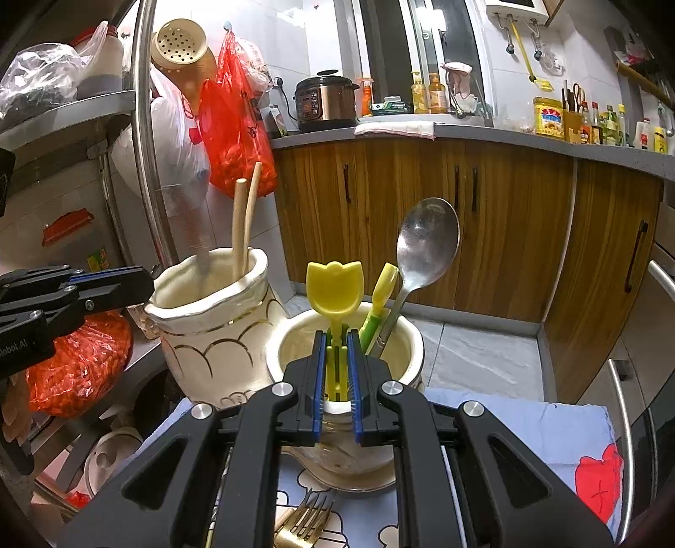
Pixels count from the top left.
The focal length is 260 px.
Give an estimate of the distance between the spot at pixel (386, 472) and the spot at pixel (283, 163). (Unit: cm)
Roughly 108.9cm
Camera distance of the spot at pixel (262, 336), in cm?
Roughly 13.3cm
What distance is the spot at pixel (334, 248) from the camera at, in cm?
Roughly 109.4cm
